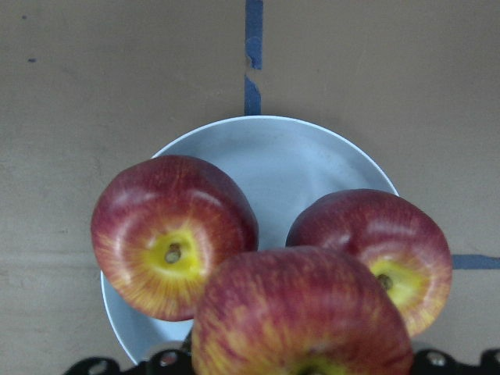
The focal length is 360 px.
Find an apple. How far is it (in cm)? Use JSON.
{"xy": [173, 215], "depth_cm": 15.2}
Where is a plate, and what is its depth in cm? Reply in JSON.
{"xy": [285, 162], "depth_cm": 21.6}
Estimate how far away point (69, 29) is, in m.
0.206
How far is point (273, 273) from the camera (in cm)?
10.8
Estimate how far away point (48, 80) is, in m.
0.209
